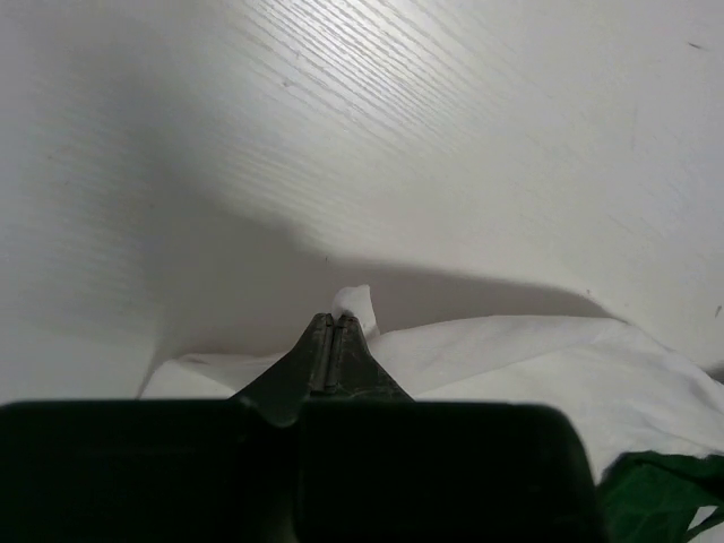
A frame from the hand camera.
[INFO] distance camera to point <622, 248> (cm): 25
[INFO] closer: point <617, 35> or point <61, 89>: point <61, 89>
[INFO] additional distance point <427, 321> beyond point <138, 220> (cm): 7
[INFO] point <466, 85> depth estimate (cm): 18
[INFO] straight-line distance point <427, 321> to point <658, 220> (cm): 14
[INFO] distance from camera to point <658, 220> (cm): 25
